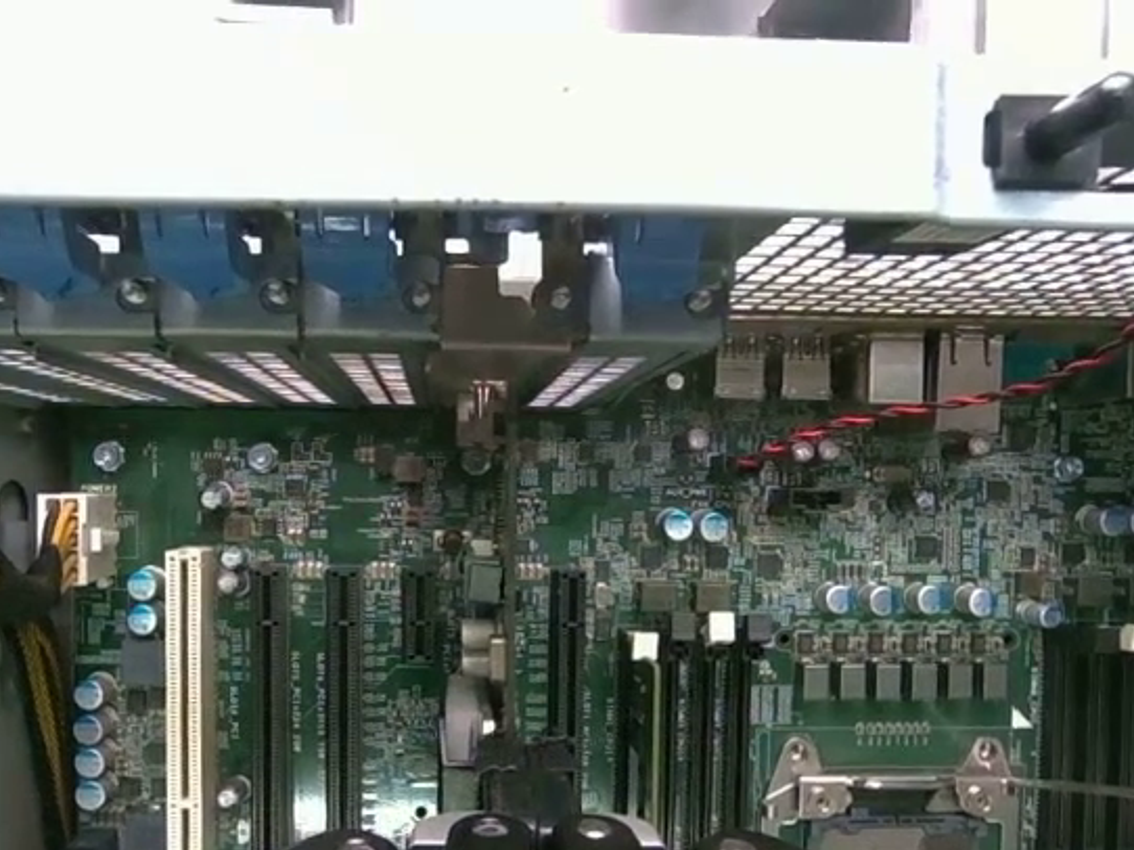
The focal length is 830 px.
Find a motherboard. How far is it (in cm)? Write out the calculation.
Position in the image: (789, 647)
Edge pixels: (76, 632), (1042, 652)
Apparent size = sqrt((1042 - 76)^2 + (652 - 632)^2) = 966 px
Real size ≈ 27.5 cm
Distance from the camera = focal length * real size / apparent size = 830 * 27.5 / 966 = 23.6 cm
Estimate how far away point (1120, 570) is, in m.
0.24
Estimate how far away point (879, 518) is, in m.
0.23
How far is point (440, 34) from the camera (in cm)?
7.7
